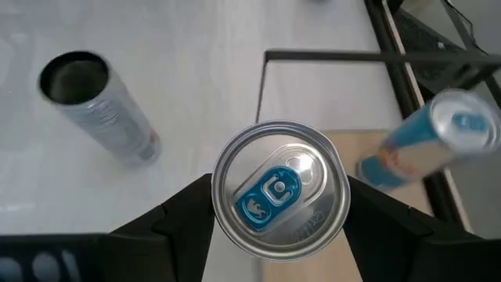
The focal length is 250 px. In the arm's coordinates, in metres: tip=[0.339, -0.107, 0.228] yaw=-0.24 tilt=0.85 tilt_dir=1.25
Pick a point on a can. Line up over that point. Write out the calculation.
Can: at (280, 186)
Where the gripper would land: (277, 184)
Error right in the image ≈ -0.002 m
Error up in the image ≈ -0.008 m
Image right, in the arm's axes = (cos(yaw), sin(yaw)) = (cos(-0.24), sin(-0.24)) = (0.971, -0.238)
Image up, in the arm's axes = (-sin(yaw), cos(yaw)) = (0.238, 0.971)
Move = error right * image right + error up * image up = -0.002 * (0.971, -0.238) + (-0.008) * (0.238, 0.971) = (-0.004, -0.007) m
New position = tip + move = (0.339, -0.107) + (-0.004, -0.007) = (0.335, -0.114) m
Length of the move = sqrt((-0.004)^2 + (-0.007)^2) = 0.008 m
Lined up to begin with (within 0.02 m)? 0.008 < 0.02, so yes
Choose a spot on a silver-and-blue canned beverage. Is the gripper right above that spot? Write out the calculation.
Silver-and-blue canned beverage: at (448, 133)
Where the gripper would land: (277, 184)
Error right in the image ≈ 0.138 m
Error up in the image ≈ 0.056 m
Image right, in the arm's axes = (cos(yaw), sin(yaw)) = (cos(-0.24), sin(-0.24)) = (0.971, -0.238)
Image up, in the arm's axes = (-sin(yaw), cos(yaw)) = (0.238, 0.971)
Move = error right * image right + error up * image up = 0.138 * (0.971, -0.238) + 0.056 * (0.238, 0.971) = (0.147, 0.022) m
New position = tip + move = (0.339, -0.107) + (0.147, 0.022) = (0.486, -0.085) m
Length of the move = sqrt(0.147^2 + 0.022^2) = 0.149 m
Lined up (within 0.02 m)? 0.149 >= 0.02, so no
